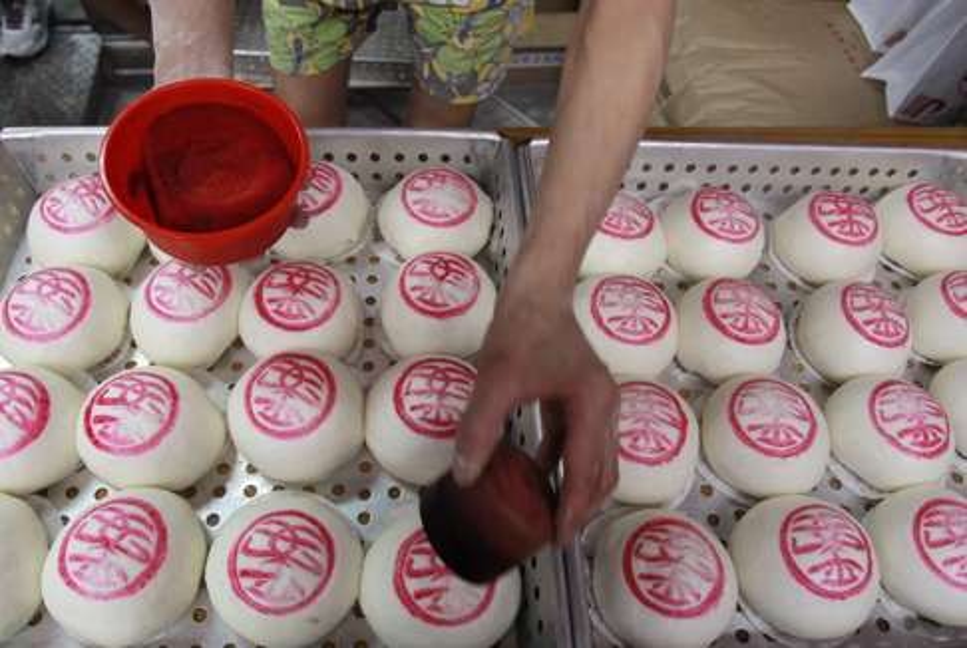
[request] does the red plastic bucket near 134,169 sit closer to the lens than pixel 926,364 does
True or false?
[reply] true
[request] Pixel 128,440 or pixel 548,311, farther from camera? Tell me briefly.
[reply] Farther: pixel 128,440
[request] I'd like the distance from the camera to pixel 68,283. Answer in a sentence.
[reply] It's 92 centimeters away.
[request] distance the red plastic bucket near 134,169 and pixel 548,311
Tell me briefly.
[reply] 35 centimeters
